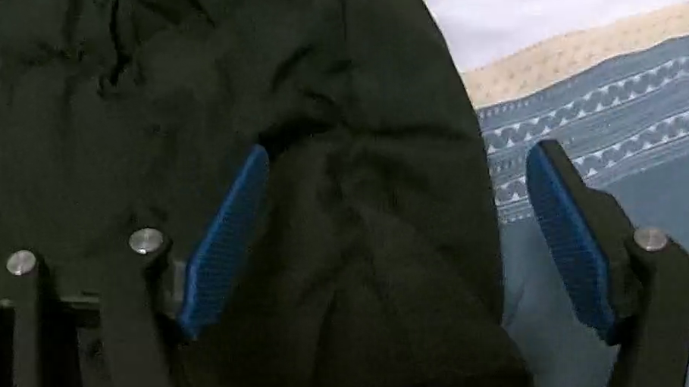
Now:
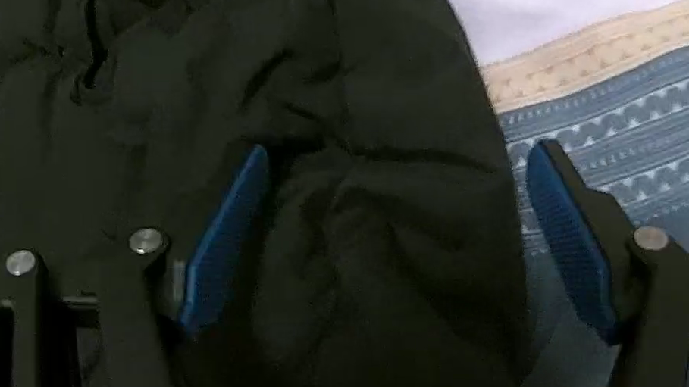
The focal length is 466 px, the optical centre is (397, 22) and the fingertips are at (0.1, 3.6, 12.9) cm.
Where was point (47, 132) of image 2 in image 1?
[64, 128]
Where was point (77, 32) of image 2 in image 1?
[100, 39]
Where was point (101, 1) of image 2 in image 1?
[123, 12]
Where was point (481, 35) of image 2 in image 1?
[458, 50]
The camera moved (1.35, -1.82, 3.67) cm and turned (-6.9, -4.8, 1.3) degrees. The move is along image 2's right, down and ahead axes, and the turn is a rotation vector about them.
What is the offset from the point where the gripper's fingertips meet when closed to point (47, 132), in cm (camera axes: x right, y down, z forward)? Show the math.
Match in image 1: (64, 128)
Lens distortion: too large to triangulate
Depth by eye ≈ 14.0 cm
Right of the camera ≈ -13.6 cm
Down from the camera ≈ 4.3 cm
From the fingertips = (right, down, depth) − fingertips = (-13.6, 4.3, 14.0) − (0.1, 3.6, 12.9) = (-13.7, 0.7, 1.1) cm
Between the fingers? no
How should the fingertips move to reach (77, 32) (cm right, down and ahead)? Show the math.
Match in image 1: (100, 39)
Lens distortion: too large to triangulate
Depth by eye ≈ 17.8 cm
Right of the camera ≈ -14.7 cm
Down from the camera ≈ 0.5 cm
From the fingertips = (right, down, depth) − fingertips = (-14.7, 0.5, 17.8) − (0.1, 3.6, 12.9) = (-14.8, -3.1, 4.9) cm
Between the fingers? no
